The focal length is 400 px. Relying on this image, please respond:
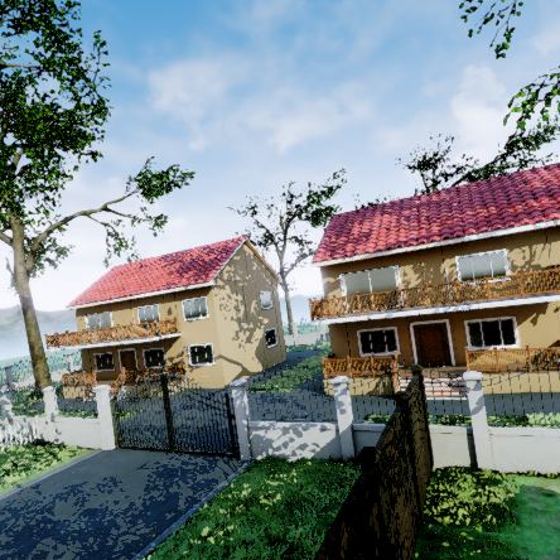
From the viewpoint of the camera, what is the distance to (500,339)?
19.1m

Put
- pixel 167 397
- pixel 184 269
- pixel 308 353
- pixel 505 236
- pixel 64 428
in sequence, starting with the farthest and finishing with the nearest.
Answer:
pixel 308 353
pixel 184 269
pixel 505 236
pixel 64 428
pixel 167 397

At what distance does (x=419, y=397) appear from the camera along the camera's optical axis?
10.0m

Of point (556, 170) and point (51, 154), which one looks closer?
point (556, 170)

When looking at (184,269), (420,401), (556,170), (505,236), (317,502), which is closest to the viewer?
(317,502)

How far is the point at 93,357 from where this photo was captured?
2955 centimetres

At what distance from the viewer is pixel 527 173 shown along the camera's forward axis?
22.5m

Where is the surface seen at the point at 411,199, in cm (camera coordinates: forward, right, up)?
(2493, 761, 461)

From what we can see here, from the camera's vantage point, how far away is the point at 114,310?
2863cm

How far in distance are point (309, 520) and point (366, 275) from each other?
2061 cm

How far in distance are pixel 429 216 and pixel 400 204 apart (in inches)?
124

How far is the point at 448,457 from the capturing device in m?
10.5

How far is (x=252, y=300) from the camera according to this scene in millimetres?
29964

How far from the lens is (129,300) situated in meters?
28.0

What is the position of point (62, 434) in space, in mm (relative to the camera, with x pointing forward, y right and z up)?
(16281, -9429, -6709)

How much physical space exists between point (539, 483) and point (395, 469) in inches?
186

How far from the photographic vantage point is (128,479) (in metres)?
11.9

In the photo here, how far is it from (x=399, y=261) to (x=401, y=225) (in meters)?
2.39

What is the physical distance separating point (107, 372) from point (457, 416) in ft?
78.9

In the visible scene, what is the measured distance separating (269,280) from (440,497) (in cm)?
2517

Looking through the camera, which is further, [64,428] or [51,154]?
[51,154]

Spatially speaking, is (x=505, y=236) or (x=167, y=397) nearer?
(x=167, y=397)

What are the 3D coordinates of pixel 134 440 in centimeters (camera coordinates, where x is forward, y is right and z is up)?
(1490, -570, -629)
